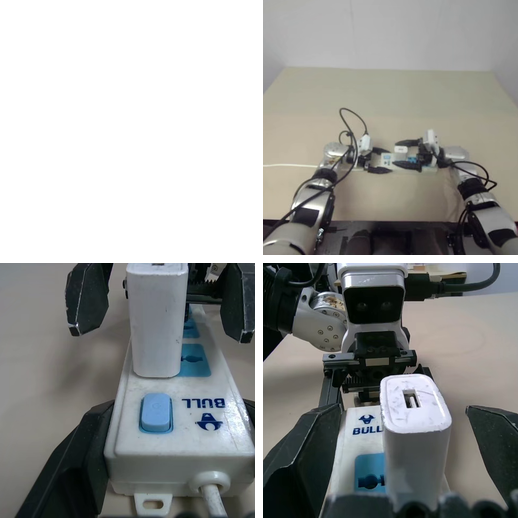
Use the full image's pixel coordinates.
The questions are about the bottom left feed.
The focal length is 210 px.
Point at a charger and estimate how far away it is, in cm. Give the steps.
Pixel: (157, 319)
Edges: (130, 320), (184, 320)
Size in pixels = 184 - 130 = 54 px
Actual size ≈ 2.2 cm
Distance = focal length * actual size / size in pixels = 210 * 2.2 / 54 = 8.6 cm
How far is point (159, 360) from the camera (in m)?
0.096
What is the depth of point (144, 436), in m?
0.078
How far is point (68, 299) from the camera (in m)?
0.082
